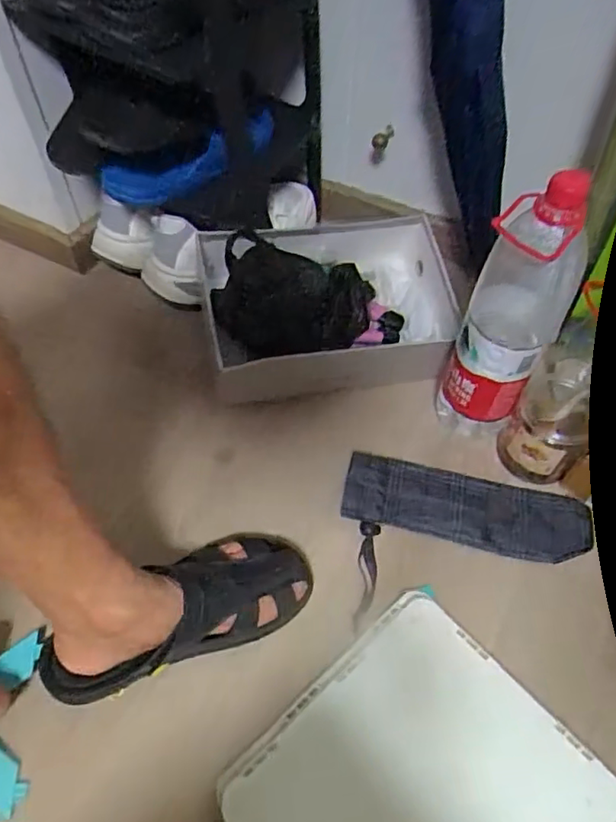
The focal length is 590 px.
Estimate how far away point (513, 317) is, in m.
0.541
